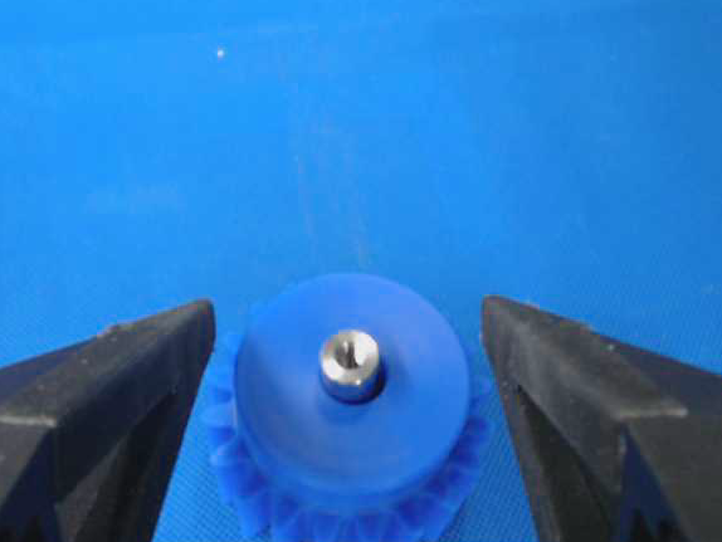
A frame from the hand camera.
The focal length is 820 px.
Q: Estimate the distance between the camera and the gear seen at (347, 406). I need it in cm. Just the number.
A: 15.6
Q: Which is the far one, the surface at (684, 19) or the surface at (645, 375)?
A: surface at (684, 19)
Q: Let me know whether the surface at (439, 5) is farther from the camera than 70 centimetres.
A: nope
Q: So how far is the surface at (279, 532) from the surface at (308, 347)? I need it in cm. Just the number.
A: 3.6
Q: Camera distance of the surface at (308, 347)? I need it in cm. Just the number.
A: 16.2
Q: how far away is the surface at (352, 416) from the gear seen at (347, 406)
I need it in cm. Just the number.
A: 0.2
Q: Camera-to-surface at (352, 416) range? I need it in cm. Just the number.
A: 15.5
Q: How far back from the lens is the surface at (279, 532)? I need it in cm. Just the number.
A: 15.9
